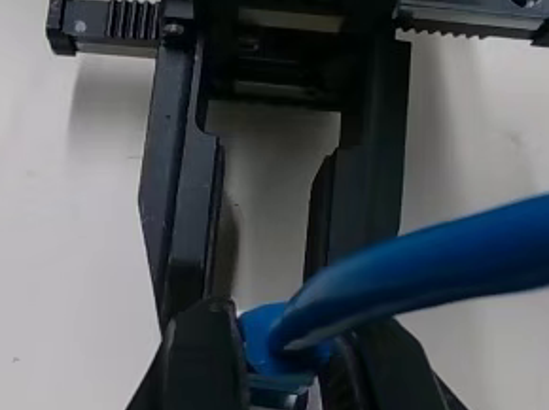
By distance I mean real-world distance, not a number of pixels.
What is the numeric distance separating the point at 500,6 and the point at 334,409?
0.092 metres

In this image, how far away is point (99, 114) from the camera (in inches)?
7.20

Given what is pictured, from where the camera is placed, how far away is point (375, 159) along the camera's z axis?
0.447ft

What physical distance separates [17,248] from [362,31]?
3.48 inches

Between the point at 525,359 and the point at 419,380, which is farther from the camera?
the point at 525,359

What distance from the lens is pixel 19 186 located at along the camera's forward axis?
17.2 centimetres

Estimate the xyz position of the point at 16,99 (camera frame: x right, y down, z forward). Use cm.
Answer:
(-6.5, -2.7, 18.4)

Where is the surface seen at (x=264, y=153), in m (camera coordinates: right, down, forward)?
(-0.003, -0.012, 0.179)

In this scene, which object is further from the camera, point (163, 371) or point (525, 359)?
point (525, 359)

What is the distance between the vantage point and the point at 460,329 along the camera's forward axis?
0.163 metres

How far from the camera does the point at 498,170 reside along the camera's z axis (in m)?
0.185

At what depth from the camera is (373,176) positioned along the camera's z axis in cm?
13.5

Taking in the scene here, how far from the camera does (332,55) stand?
14.7 cm

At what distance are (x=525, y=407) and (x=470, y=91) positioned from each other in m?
0.080

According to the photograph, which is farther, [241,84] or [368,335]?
[241,84]

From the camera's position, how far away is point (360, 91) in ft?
0.469

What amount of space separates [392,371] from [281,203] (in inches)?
3.95

